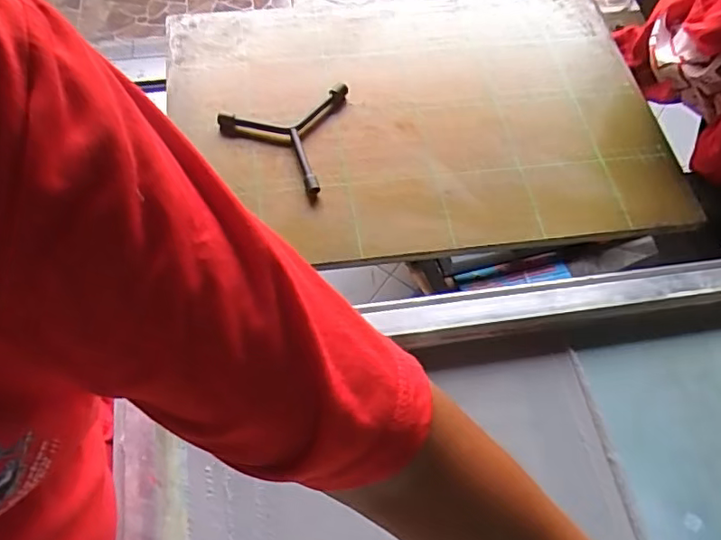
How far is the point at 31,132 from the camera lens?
6.31 inches

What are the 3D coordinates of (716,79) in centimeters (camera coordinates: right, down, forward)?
(39.4, -21.1, 64.3)

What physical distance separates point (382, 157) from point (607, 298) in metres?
0.281

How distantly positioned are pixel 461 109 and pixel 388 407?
52.9cm

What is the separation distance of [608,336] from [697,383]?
0.085 meters

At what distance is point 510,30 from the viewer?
2.495 ft

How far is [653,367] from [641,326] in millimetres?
50

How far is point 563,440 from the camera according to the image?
0.514 metres

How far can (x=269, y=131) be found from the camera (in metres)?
0.645

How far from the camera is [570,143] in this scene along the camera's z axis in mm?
681

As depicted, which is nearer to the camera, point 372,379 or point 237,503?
point 372,379

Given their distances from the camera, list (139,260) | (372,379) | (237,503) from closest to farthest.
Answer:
(139,260), (372,379), (237,503)

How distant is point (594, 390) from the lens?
0.541 m

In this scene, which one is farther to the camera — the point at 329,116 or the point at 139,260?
the point at 329,116

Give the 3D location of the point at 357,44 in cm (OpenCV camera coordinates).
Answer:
(-0.5, -29.1, 72.5)

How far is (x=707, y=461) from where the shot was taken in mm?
521

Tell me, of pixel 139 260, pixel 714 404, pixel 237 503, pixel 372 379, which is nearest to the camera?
pixel 139 260

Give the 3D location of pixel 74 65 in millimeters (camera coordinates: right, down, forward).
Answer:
(-92, -66, 176)

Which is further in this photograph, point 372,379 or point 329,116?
point 329,116

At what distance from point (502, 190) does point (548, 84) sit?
0.624 ft

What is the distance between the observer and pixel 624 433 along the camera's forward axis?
529 millimetres

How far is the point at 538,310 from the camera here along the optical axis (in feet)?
1.813

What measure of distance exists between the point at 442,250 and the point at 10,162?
0.485 m
